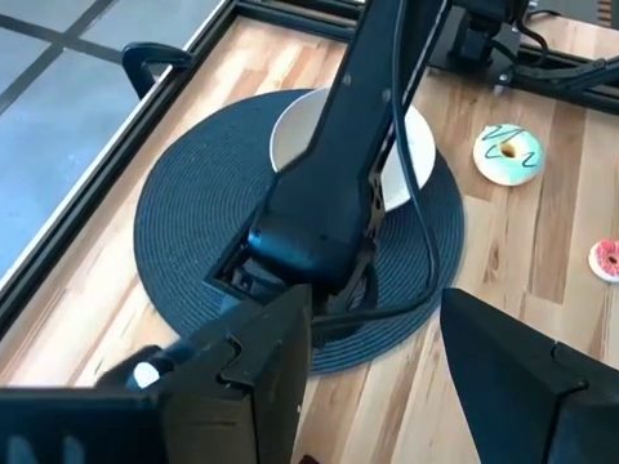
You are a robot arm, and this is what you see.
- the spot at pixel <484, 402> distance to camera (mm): 80
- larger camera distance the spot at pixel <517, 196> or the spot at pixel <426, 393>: spot at pixel <517, 196>
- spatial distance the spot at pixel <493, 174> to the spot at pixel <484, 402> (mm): 475
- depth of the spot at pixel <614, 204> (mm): 491
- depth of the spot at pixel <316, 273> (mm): 236
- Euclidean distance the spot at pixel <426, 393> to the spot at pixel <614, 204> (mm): 345
